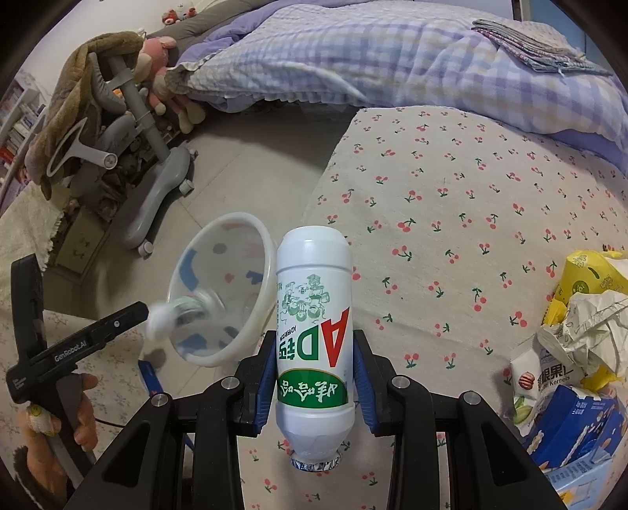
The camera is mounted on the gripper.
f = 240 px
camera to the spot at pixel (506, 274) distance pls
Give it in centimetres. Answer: Approximately 15.7cm.
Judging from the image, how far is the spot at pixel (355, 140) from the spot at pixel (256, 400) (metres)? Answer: Approximately 0.311m.
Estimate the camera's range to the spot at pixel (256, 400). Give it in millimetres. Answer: Approximately 70mm.
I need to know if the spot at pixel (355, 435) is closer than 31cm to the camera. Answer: Yes.
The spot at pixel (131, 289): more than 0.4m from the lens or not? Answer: Yes.
